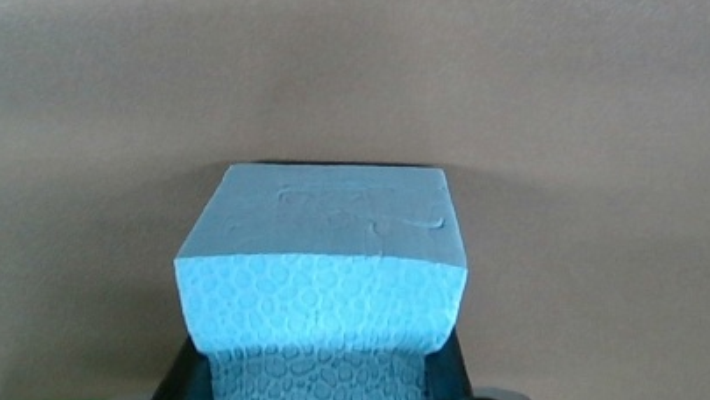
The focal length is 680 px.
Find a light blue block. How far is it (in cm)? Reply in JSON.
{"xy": [321, 276], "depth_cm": 13.5}
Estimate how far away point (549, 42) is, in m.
0.191
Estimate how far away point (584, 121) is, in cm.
19.4
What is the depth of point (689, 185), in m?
0.197
